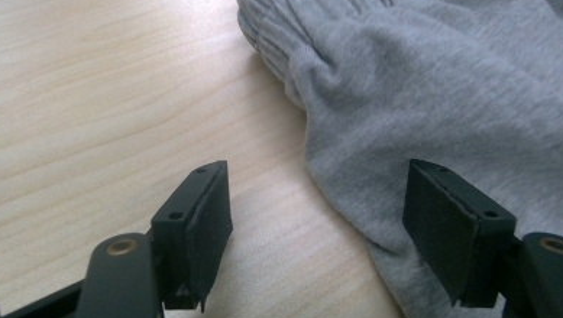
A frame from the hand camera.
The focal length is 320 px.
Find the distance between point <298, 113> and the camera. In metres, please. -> 0.139
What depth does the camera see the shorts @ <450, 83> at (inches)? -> 3.4
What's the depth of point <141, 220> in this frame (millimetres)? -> 111
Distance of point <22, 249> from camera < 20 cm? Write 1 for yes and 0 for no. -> 1
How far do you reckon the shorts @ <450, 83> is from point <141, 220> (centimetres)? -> 10.8
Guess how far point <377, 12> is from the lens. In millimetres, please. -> 101
